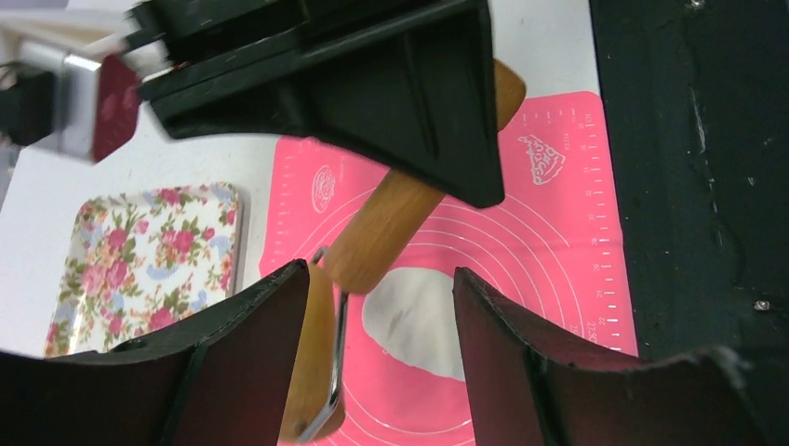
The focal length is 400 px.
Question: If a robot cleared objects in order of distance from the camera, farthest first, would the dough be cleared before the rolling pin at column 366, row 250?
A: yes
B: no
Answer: A

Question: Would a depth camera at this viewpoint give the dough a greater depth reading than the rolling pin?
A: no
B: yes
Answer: B

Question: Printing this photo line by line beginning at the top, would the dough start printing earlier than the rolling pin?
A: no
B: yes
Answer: A

